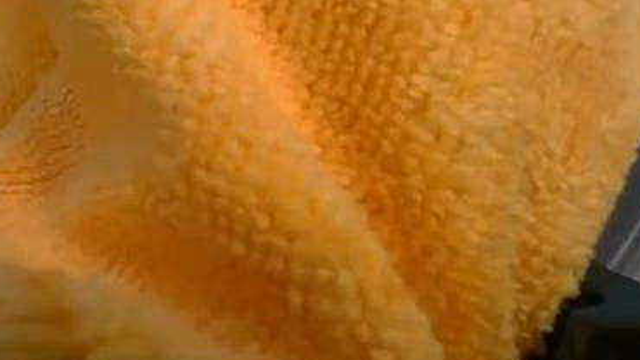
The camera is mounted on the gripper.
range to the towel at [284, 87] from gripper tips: 4.9 centimeters
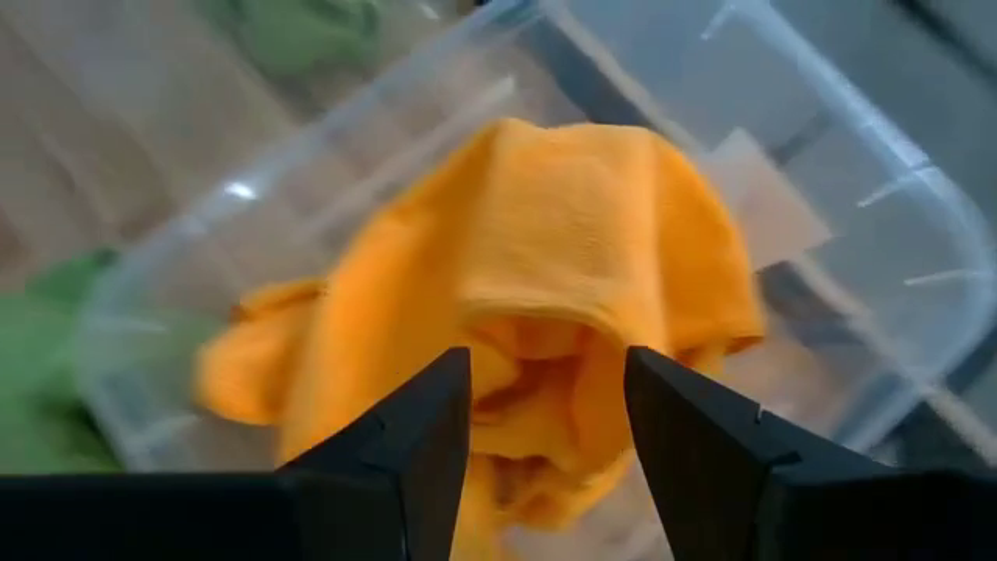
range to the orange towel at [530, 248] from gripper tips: 6.0 centimeters
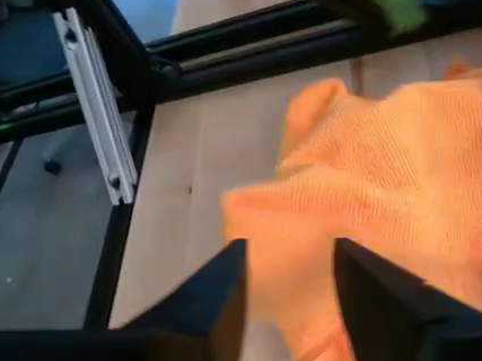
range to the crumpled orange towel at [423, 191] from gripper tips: 11.0 centimeters
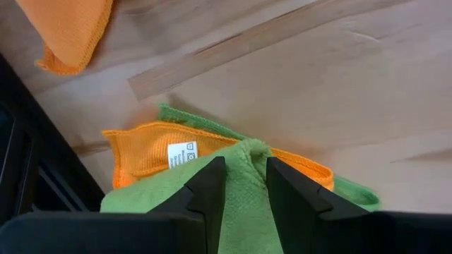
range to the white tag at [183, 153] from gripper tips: 6.0 centimeters
